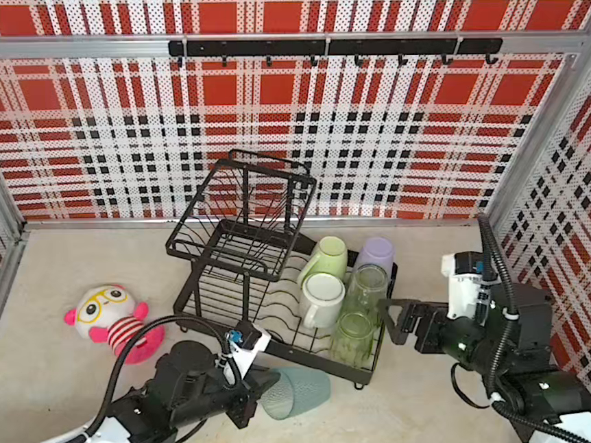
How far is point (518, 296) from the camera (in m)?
0.55
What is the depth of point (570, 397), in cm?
53.0
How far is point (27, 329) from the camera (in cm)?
103.9
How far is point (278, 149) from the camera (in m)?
1.14
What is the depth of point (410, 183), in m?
1.22
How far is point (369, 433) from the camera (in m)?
0.91
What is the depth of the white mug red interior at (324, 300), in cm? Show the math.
Real span ≈ 10.6 cm
Edge pixels: (324, 273), (324, 326)
Span in pixels = 326 - 273 = 53 px
Focal length ≈ 500 px
Distance = focal length · real span / span in pixels = 500 · 10.6 / 53 = 100.0 cm
